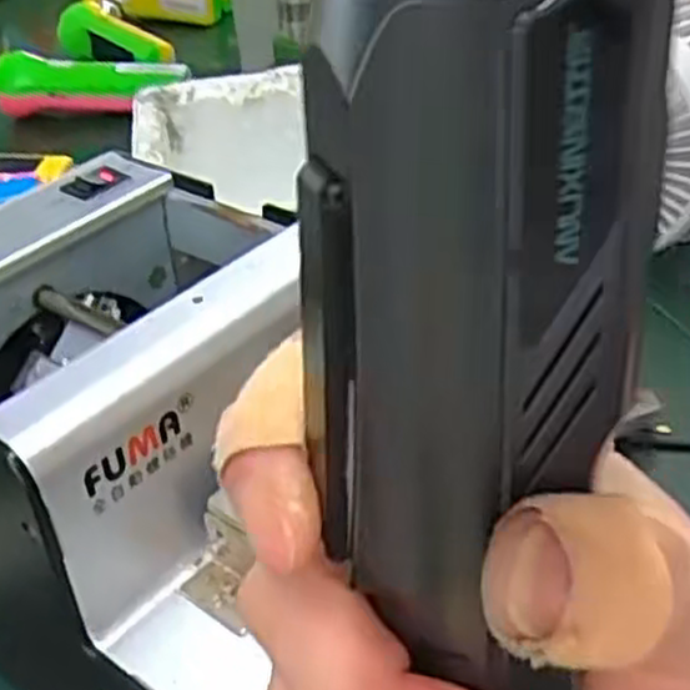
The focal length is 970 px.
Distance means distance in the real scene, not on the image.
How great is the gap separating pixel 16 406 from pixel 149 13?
759 millimetres

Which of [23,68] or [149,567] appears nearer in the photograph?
[149,567]

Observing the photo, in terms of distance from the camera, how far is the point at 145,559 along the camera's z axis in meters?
0.274

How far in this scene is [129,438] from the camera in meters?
0.243

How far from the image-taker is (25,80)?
72.7 cm

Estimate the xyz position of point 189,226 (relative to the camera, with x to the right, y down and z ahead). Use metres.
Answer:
(-0.054, -0.041, 0.332)

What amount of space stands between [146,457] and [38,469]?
3.2 cm

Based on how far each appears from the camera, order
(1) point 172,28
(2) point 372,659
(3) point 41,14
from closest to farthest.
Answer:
1. (2) point 372,659
2. (1) point 172,28
3. (3) point 41,14

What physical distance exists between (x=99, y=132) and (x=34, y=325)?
499mm

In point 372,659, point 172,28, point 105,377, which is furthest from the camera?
point 172,28

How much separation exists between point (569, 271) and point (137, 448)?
0.158 meters

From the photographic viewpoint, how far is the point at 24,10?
3.909 ft

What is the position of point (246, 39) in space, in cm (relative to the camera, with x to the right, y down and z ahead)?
(-8.1, -25.0, 78.7)

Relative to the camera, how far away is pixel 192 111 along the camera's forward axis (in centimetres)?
52.7

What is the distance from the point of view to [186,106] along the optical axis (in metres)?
0.525

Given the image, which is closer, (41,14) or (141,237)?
(141,237)

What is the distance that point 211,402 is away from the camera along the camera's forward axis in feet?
0.873

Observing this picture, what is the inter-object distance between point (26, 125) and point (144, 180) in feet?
1.590

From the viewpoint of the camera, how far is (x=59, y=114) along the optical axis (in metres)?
0.757

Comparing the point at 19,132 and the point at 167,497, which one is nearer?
the point at 167,497

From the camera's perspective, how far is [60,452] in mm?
228

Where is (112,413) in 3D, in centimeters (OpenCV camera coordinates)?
(-5.7, 1.7, 23.7)
